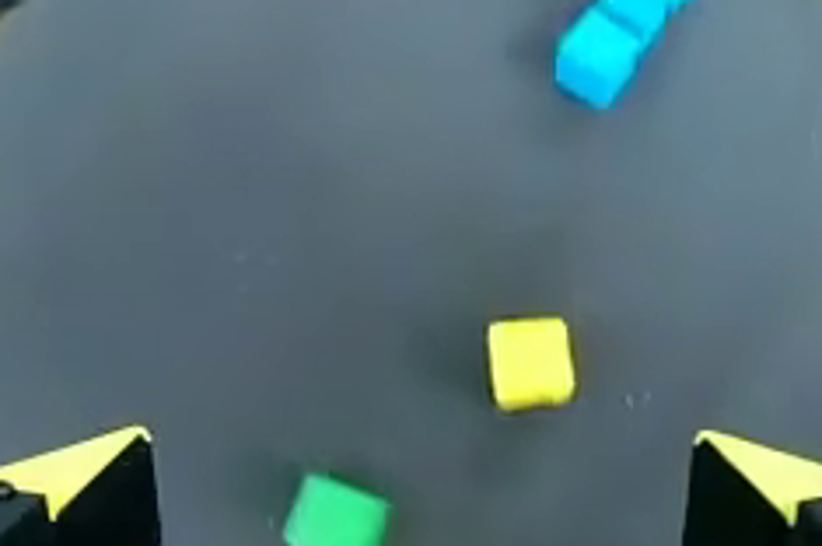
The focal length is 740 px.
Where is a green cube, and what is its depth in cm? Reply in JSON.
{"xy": [334, 523], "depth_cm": 26.2}
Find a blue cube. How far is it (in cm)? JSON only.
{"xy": [599, 54], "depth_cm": 33.8}
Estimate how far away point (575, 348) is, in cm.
31.0
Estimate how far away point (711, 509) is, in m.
0.09
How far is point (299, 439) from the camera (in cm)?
30.7
